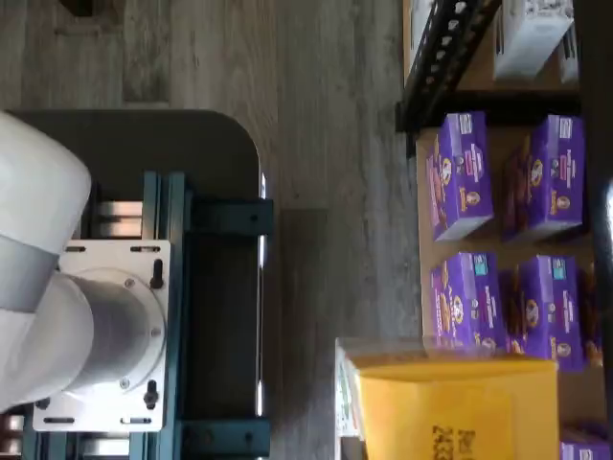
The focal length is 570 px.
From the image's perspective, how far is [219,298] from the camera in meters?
0.67

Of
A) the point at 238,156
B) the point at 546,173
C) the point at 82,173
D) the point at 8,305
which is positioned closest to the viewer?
the point at 8,305

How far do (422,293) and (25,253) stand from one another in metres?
0.69

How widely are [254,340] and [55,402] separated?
0.21m

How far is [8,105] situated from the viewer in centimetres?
106.9

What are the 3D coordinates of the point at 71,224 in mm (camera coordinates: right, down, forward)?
(-157, -10, 376)

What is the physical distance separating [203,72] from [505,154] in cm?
56.3

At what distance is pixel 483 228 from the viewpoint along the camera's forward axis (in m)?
0.94

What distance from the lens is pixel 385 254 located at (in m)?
1.01

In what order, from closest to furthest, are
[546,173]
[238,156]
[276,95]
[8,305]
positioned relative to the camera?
[8,305]
[238,156]
[546,173]
[276,95]

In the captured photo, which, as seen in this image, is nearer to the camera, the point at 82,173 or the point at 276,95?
the point at 82,173

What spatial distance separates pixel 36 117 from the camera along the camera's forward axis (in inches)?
27.73

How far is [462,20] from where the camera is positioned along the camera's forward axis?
0.68m

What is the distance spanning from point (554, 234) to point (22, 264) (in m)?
0.71

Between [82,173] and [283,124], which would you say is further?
[283,124]

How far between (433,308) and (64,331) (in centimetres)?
62.7

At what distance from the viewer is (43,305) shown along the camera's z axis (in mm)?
385

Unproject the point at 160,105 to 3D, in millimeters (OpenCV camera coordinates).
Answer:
(-285, -248, 1070)

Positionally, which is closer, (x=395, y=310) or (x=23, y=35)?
(x=395, y=310)

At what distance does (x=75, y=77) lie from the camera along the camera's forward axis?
1081 mm

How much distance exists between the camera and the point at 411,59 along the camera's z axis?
97.0cm

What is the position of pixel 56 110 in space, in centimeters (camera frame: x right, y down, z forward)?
(-31.3, -15.7, 70.6)

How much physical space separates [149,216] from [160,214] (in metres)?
0.01
